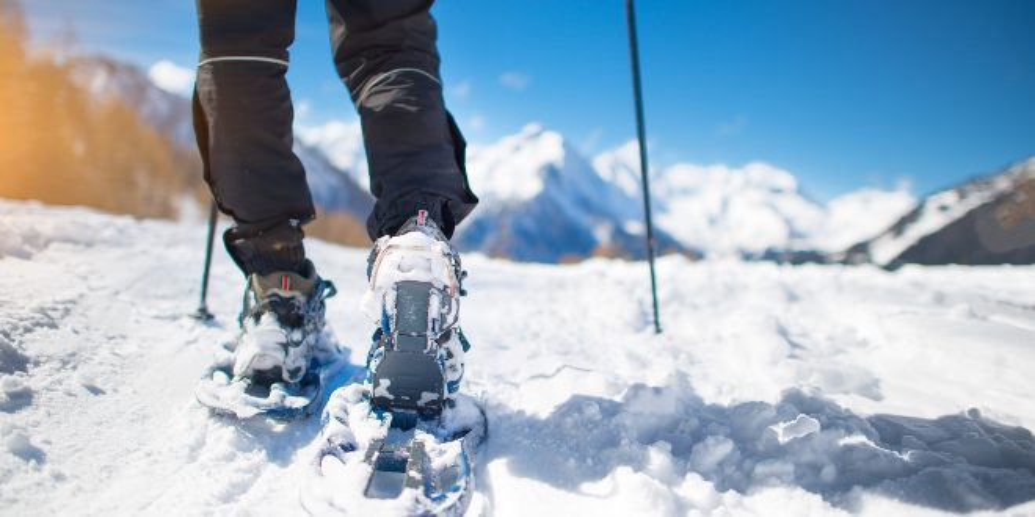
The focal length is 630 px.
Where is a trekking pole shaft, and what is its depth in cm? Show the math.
Pixel: (207, 263)
Endpoints: (201, 318), (214, 201)
Size in pixels = √((214 − 201)² + (318 − 201)²) = 118 px
Physical size ≈ 25.7 cm
Depth = focal length × physical size ÷ size in pixels = 630 × 25.7 ÷ 118 = 137.2 cm
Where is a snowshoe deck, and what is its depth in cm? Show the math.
Pixel: (259, 394)
Endpoints: (195, 392), (319, 395)
Size in pixels = √((319 − 195)² + (395 − 392)²) = 124 px
Physical size ≈ 17.6 cm
Depth = focal length × physical size ÷ size in pixels = 630 × 17.6 ÷ 124 = 89.4 cm
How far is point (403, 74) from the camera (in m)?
0.903
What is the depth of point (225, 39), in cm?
86.9
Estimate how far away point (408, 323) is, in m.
0.792
